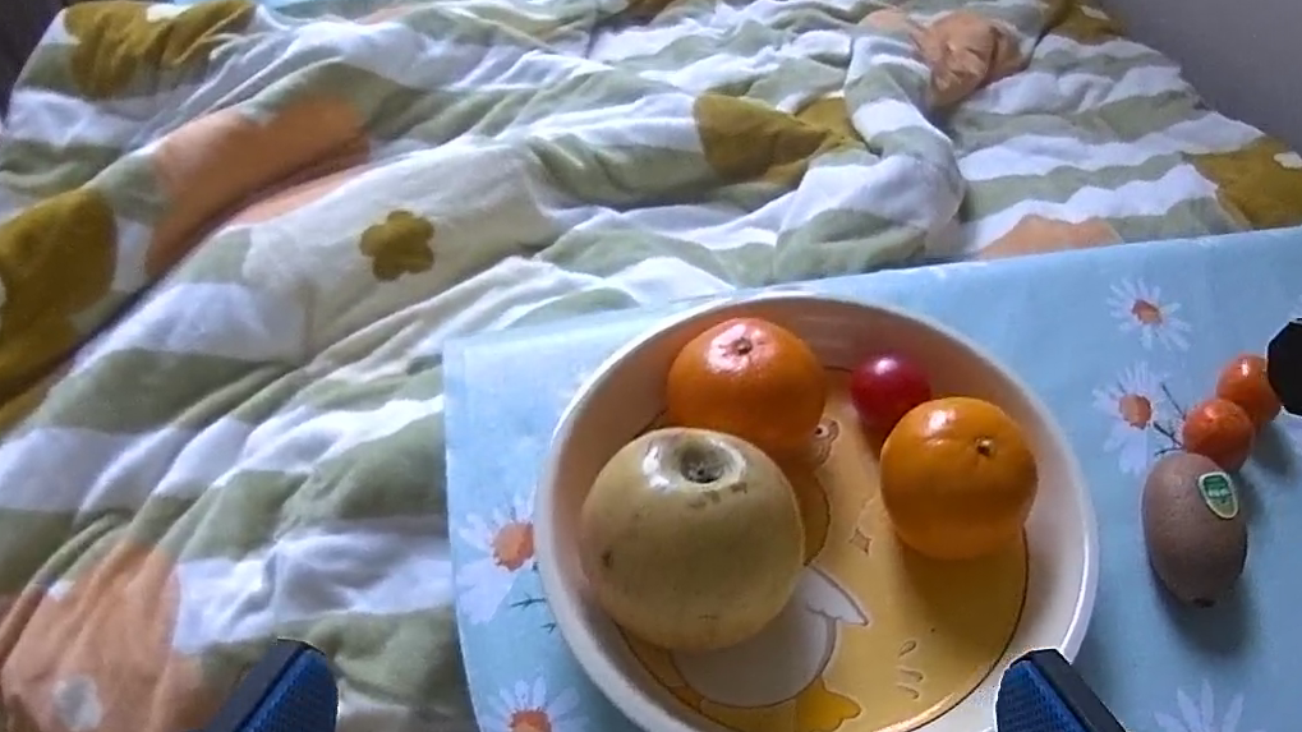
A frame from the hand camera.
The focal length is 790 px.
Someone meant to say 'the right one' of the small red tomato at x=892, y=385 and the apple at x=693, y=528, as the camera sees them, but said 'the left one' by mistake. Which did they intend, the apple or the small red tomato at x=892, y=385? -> the small red tomato
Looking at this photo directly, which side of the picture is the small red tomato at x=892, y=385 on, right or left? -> right
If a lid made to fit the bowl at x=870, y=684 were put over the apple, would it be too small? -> no
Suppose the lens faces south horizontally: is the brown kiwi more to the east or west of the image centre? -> west
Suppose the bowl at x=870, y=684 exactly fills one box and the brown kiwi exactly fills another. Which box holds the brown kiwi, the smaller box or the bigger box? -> the smaller box
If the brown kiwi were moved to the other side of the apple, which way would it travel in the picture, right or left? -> left
